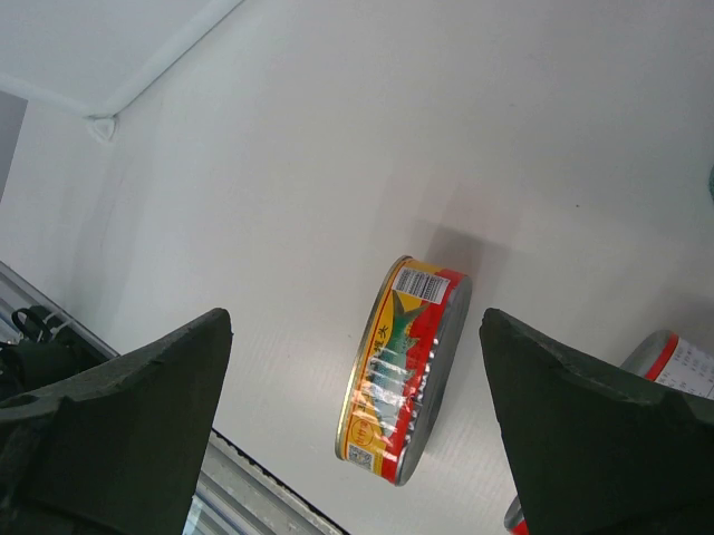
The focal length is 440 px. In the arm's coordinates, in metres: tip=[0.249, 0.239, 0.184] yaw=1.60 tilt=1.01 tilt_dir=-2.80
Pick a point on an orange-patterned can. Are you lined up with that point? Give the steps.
Orange-patterned can: at (413, 331)
Where the gripper would land if it went straight down: (444, 303)
Gap right in the picture ≈ -0.016 m
Gap up in the picture ≈ -0.016 m
Picture right, in the arm's axes = (cos(yaw), sin(yaw)) = (cos(1.60), sin(1.60)) = (-0.029, 1.000)
Picture up, in the arm's axes = (-sin(yaw), cos(yaw)) = (-1.000, -0.029)
Move = gap right * picture right + gap up * picture up = -0.016 * (-0.029, 1.000) + (-0.016) * (-1.000, -0.029) = (0.016, -0.016) m
Target = tip + move = (0.249, 0.239) + (0.016, -0.016) = (0.265, 0.223) m
Distance to move = sqrt(0.016^2 + (-0.016)^2) = 0.023 m
Lined up (within 0.02 m)? 0.023 >= 0.02, so no
